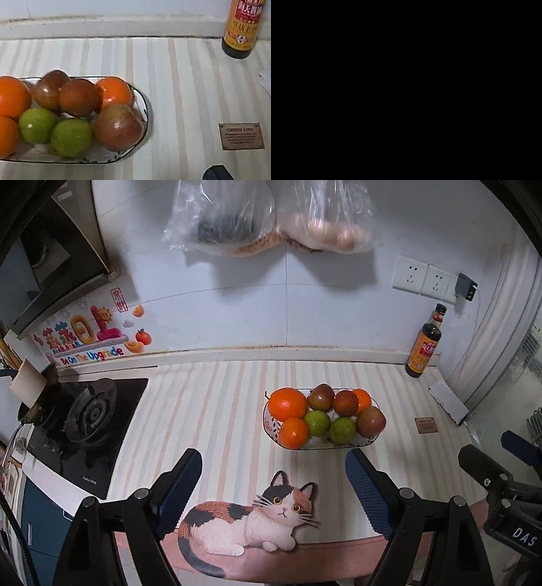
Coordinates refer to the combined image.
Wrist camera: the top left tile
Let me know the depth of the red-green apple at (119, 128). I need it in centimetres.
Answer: 38
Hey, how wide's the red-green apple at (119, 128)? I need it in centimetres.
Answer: 7
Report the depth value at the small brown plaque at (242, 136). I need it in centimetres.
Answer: 43
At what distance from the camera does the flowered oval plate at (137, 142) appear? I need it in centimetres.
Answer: 42
